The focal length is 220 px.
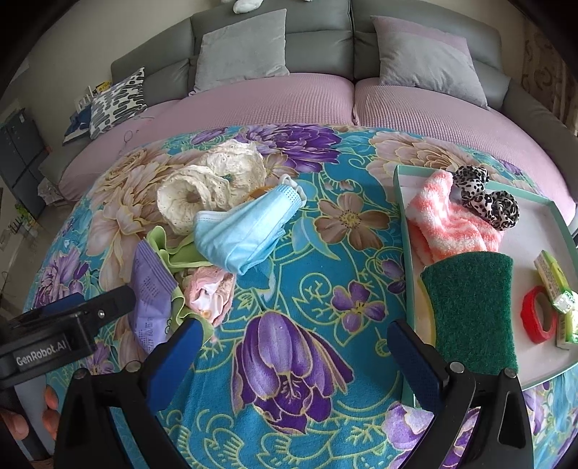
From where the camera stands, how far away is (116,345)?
0.16 metres

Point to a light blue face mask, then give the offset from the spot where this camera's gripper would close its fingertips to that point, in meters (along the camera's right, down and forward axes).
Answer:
(245,231), offset (-0.034, -0.053, 0.025)

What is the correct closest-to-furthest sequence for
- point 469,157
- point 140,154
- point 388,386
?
point 388,386, point 469,157, point 140,154

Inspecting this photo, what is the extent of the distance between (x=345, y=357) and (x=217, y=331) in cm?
10.4

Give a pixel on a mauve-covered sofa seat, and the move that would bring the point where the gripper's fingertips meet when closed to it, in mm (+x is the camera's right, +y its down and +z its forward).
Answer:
(271,101), offset (-52, -402, 306)

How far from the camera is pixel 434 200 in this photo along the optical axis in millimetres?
142

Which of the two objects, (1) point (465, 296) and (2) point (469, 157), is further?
(2) point (469, 157)

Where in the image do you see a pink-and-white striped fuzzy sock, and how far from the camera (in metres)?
(451, 224), 0.151 metres

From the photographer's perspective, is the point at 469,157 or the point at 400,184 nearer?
the point at 400,184

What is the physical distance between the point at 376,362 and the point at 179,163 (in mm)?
390

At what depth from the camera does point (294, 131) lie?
323 millimetres

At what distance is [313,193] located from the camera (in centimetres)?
23.8

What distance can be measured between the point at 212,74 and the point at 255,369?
0.92 metres

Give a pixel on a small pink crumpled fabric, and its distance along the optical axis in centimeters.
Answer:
[211, 292], 16.6 centimeters

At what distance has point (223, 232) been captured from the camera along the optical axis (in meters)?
0.15

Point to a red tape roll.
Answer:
[538, 318]

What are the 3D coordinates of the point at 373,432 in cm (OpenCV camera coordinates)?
(5.6, 12.5, 11.1)

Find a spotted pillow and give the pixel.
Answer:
(119, 97)

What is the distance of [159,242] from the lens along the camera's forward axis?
0.16 m

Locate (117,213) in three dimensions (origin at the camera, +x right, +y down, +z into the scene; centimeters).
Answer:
(-28.3, -6.6, 27.1)

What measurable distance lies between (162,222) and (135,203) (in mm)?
100

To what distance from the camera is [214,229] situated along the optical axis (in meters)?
0.16

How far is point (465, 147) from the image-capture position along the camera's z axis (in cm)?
28.3
